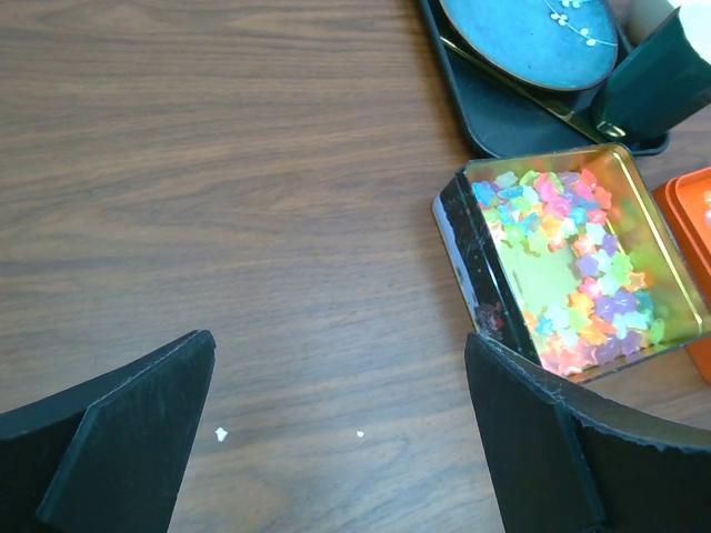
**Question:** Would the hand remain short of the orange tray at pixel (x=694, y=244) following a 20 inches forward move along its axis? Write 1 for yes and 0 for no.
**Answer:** 0

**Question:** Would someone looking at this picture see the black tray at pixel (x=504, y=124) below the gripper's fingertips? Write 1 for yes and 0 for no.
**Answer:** 0

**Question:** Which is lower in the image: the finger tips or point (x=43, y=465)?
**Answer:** Point (x=43, y=465)

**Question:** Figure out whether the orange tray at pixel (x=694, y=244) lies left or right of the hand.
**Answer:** Right

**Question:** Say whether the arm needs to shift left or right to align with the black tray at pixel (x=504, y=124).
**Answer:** Right

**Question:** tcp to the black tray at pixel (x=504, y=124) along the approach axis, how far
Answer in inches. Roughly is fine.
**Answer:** 12 inches

